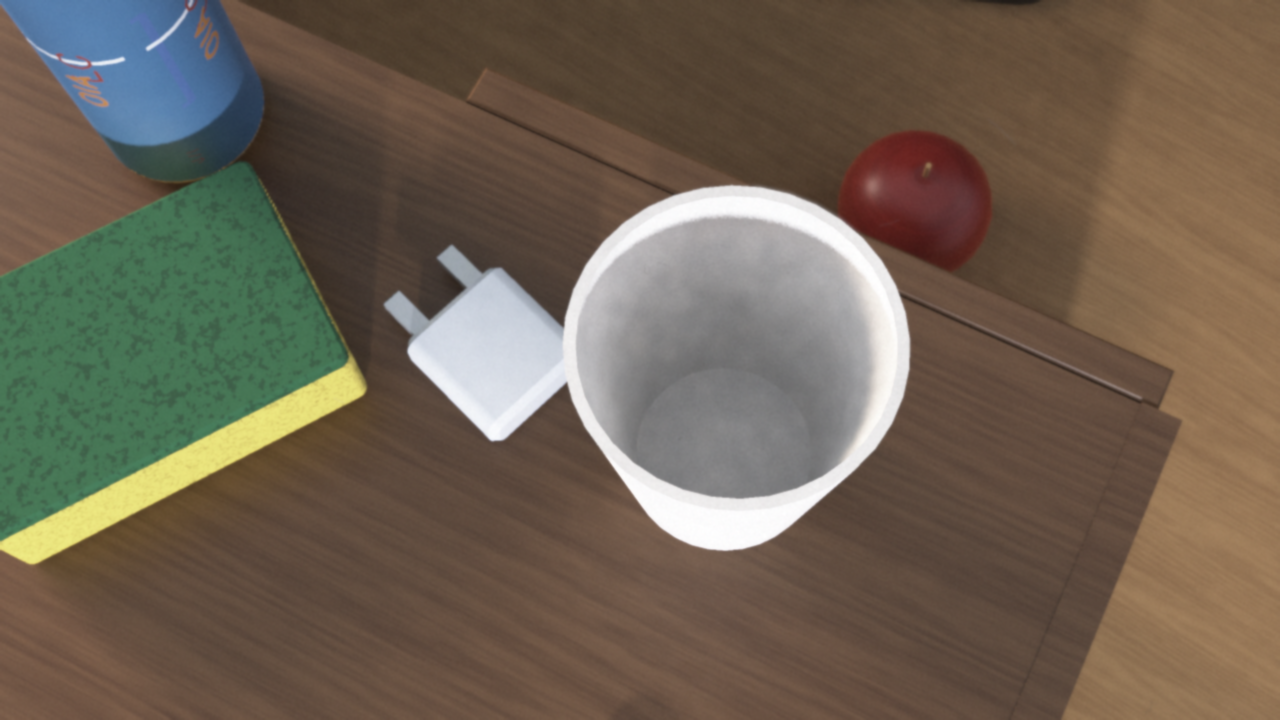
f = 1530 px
How far away from the viewer does the charger at <486, 347> sit? A rough figure will do. Write numbers in words. Forty-six centimetres.
Using depth, how far is the charger at <486, 347> from point <311, 367>? A rough figure will do. Write numbers in words. Five centimetres.
Assess if point <311, 367> is at a larger distance from the camera than point <952, 225>. True or false? False.
